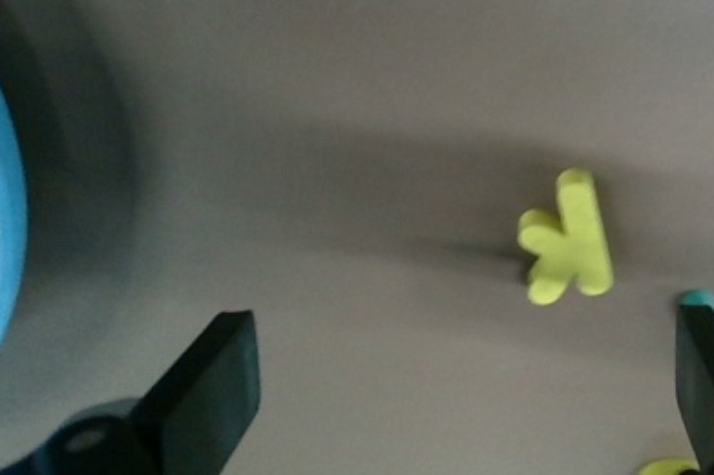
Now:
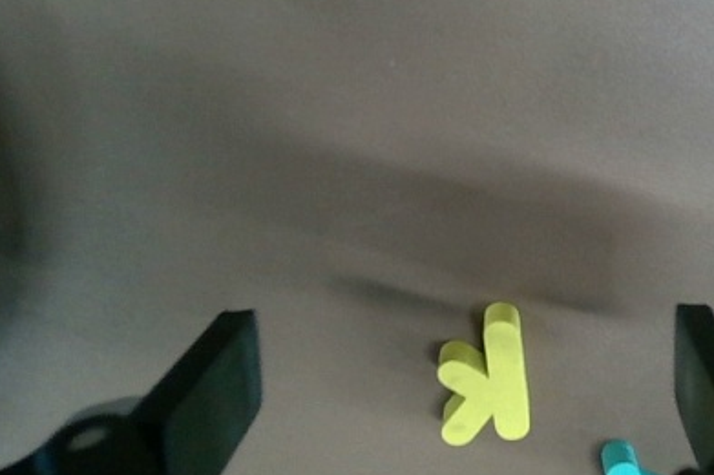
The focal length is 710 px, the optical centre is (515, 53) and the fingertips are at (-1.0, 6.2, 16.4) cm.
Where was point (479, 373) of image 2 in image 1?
[558, 234]
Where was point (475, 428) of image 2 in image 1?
[560, 287]
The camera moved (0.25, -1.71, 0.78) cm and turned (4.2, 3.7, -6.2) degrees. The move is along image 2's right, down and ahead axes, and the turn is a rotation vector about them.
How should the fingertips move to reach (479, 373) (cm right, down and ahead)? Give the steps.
Match in image 1: (558, 234)
Lens distortion: small
Without the rotation = (558, 234) rotated by (-4.2, -3.7, 6.2) degrees = (490, 291)
Shift in y = 291 − 373 = -82 px
Pixels from centre = 291 − 53 = 238 px
Depth = (focal length × move down − pixels from centre × move ahead) ÷ shift = (710 × (-1.71) − 238 × 0.78) ÷ (-82) = (-1214.1 − 185.64) ÷ (-82) = -1399.74 ÷ (-82) = 17.1 cm
Right of the camera = (x − centre x) × depth ÷ focal length = (479 − 515) × 17.1 ÷ 710 = -0.9 cm
Down from the camera = (y − centre y) × depth ÷ focal length = (373 − 53) × 17.1 ÷ 710 = 7.7 cm
Offset = (right, down, depth) − fingertips = (-0.9, 7.7, 17.1) − (-1.0, 6.2, 16.4) = (0.1, 1.5, 0.7) cm
Between the fingers? maybe
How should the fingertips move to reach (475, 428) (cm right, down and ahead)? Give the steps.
Match in image 1: (560, 287)
Lens distortion: small
Without the rotation = (560, 287) rotated by (-4.2, -3.7, 6.2) degrees = (486, 347)
Shift in y = 347 − 428 = -81 px
Pixels from centre = 347 − 53 = 294 px
Depth = (focal length × move down − pixels from centre × move ahead) ÷ shift = (710 × (-1.71) − 294 × 0.78) ÷ (-81) = (-1214.1 − 229.32) ÷ (-81) = -1443.42 ÷ (-81) = 17.8 cm
Right of the camera = (x − centre x) × depth ÷ focal length = (475 − 515) × 17.8 ÷ 710 = -1.0 cm
Down from the camera = (y − centre y) × depth ÷ focal length = (428 − 53) × 17.8 ÷ 710 = 9.4 cm
Offset = (right, down, depth) − fingertips = (-1.0, 9.4, 17.8) − (-1.0, 6.2, 16.4) = (0.0, 3.2, 1.4) cm
Between the fingers? no
